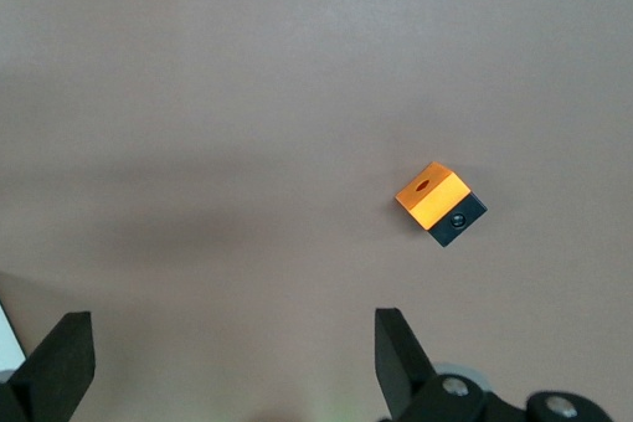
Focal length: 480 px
I'm about to grab the orange block at (435, 191). How wide is it?
Options: 5 inches | 3 inches
-> 3 inches
Tell me the distance between the camera and the orange block at (435, 191).
Options: 23 inches | 11 inches
-> 23 inches
